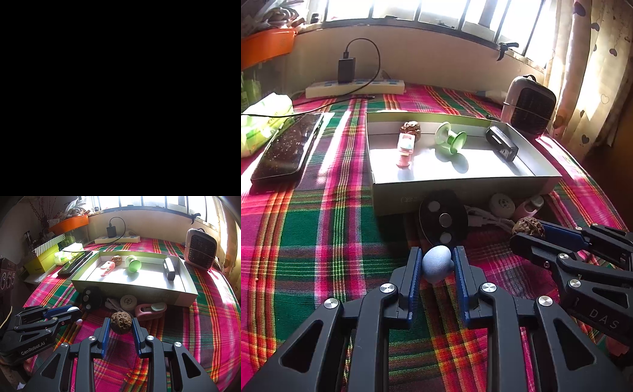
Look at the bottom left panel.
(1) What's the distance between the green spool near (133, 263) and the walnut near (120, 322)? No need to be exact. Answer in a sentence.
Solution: As the crow flies, the green spool near (133, 263) to the walnut near (120, 322) is 0.15 m.
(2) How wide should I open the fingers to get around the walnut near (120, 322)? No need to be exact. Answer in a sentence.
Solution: From the image, the width of the walnut near (120, 322) is estimated at 0.03 m.
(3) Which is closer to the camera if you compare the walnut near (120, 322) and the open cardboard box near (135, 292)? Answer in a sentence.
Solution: Between the open cardboard box near (135, 292) and the walnut near (120, 322), the nearer to the camera turns out to be the walnut.
